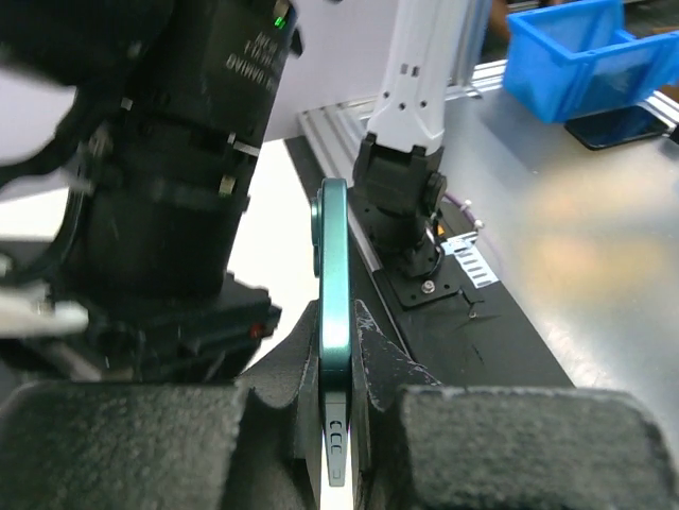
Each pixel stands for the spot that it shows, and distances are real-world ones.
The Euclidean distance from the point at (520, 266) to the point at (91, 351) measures 467 mm.
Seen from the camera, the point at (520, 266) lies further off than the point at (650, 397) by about 99 mm.
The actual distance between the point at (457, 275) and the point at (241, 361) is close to 336 mm.
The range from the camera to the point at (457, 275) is 475 mm.
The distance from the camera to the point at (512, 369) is 405 mm.
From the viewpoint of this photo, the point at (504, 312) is 444 mm away.
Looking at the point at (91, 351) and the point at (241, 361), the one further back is the point at (241, 361).
